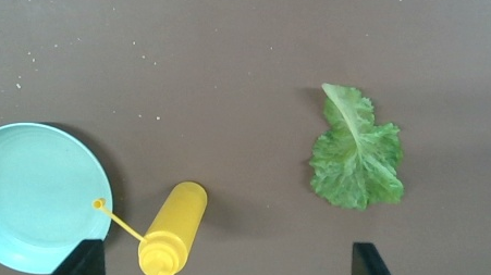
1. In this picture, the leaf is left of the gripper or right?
right
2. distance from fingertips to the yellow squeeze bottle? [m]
around 0.250 metres
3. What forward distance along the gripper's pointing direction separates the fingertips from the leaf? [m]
around 0.333 metres
